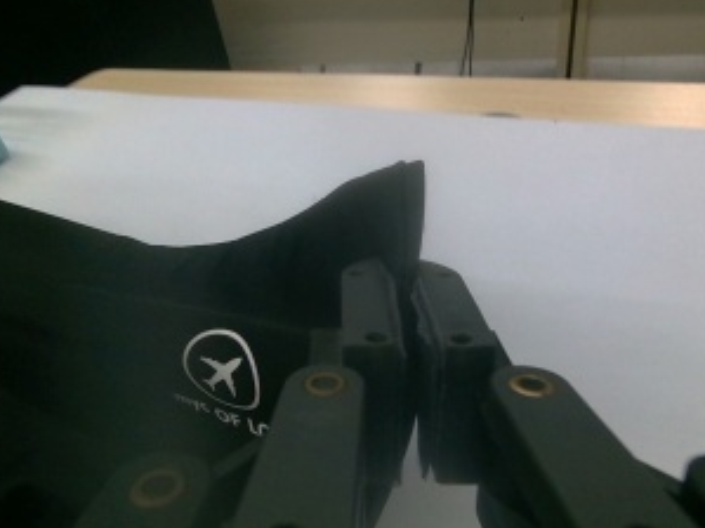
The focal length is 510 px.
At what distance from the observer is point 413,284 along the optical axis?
0.346 ft

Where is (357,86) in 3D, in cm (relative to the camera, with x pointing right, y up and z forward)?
(0.4, 15.6, 45.2)

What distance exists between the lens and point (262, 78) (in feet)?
1.640

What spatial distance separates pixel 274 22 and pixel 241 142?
1.342m

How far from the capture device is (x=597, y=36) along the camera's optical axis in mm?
1246

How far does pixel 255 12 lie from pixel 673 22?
1.105 metres

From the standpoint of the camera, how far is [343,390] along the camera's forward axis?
6.9 cm

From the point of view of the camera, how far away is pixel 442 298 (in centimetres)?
9.2

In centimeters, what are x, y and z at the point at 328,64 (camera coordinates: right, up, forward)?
(-7.2, 60.6, 156.5)

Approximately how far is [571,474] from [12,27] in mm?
1152

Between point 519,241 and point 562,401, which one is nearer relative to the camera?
point 562,401

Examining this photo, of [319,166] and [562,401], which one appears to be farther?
[319,166]

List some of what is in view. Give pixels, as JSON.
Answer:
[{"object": "aeroplane", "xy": [218, 371]}]

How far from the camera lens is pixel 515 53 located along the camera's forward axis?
4.400 feet

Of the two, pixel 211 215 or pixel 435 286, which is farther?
pixel 211 215

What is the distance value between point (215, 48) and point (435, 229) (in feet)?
4.218

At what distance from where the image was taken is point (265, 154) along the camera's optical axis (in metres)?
0.345

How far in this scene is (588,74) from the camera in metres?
1.314
